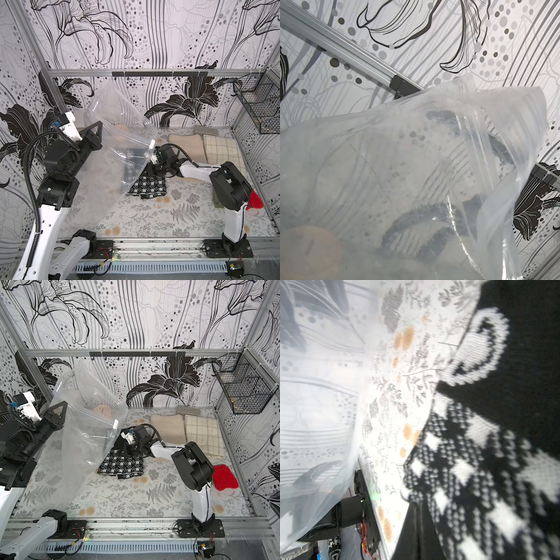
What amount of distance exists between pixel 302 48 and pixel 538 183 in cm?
65.4

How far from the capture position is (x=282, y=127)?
22.52 inches

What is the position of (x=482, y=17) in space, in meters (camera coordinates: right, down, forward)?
(0.130, -0.235, 0.493)

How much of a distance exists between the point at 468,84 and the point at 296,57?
31.3 cm

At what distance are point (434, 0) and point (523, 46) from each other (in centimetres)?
20.8

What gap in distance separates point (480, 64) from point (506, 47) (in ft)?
0.225

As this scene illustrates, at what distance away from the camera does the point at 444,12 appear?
19.25 inches

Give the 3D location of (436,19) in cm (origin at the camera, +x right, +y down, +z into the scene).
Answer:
(3.8, -21.8, 49.3)

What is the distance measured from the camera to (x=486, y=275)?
73 millimetres

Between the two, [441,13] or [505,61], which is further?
[505,61]

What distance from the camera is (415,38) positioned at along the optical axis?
50.7 centimetres

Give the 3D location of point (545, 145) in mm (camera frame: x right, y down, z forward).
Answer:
(367, 11, 630)

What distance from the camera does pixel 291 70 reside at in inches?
20.79

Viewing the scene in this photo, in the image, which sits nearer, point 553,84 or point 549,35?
point 549,35

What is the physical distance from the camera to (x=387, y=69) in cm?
51.8

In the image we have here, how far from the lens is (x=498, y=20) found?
19.53 inches

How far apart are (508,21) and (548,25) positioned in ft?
0.320

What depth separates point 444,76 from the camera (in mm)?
539

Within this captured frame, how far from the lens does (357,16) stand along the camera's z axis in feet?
1.611

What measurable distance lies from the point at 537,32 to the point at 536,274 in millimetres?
888
